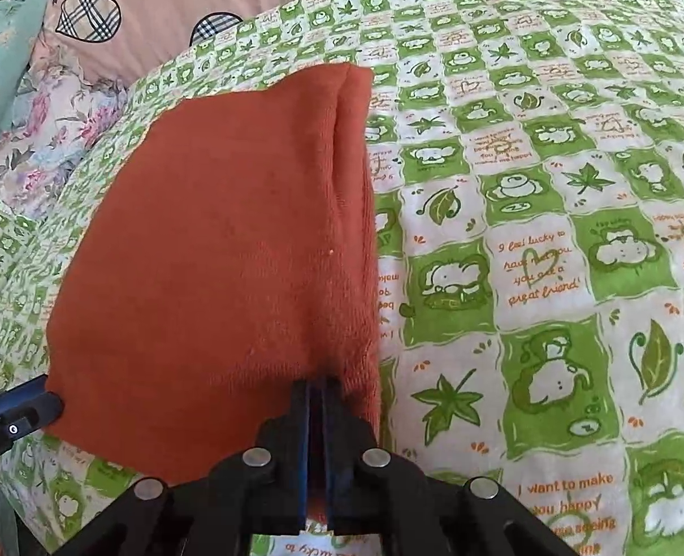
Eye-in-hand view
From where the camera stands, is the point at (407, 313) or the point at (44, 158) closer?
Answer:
point at (407, 313)
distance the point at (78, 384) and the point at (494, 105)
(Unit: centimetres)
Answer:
32.8
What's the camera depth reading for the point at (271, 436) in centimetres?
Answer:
8.8
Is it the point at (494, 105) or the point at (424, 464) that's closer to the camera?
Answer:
point at (424, 464)
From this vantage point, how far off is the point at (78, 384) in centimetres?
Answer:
15.2
